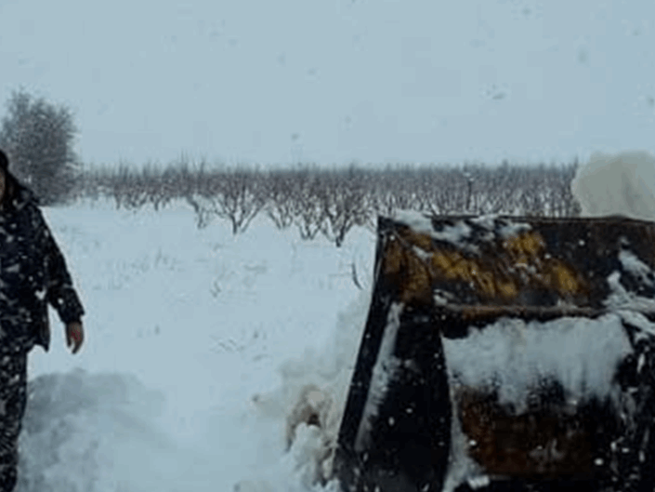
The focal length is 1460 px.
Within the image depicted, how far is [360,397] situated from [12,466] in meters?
1.79

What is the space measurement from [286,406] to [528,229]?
4.96 ft

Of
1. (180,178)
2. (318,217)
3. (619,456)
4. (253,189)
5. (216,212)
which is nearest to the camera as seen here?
(619,456)

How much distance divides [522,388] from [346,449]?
0.80 m

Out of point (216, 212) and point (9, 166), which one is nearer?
point (9, 166)

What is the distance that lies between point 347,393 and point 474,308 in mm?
644

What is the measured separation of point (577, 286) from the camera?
530cm

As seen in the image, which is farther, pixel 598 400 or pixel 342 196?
pixel 342 196

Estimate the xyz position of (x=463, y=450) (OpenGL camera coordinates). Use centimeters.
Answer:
(43, -65, -468)

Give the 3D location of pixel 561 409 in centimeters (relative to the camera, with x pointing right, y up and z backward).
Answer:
(76, -53, -475)

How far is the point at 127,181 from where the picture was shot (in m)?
53.6

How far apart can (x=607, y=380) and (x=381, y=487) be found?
2.77 feet

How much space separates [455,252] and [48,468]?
2220 millimetres

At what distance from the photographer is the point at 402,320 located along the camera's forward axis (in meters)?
5.01

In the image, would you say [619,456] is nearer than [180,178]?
Yes

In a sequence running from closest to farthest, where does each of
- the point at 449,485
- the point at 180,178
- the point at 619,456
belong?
the point at 619,456
the point at 449,485
the point at 180,178

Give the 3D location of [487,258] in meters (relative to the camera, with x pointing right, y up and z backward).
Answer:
(0.57, -0.04, -5.21)

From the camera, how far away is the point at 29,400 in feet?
22.6

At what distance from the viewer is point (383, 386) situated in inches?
198

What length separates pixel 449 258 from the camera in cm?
513

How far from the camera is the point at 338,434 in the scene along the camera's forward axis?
533cm

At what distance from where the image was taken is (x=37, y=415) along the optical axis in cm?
675

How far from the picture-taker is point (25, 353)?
623cm
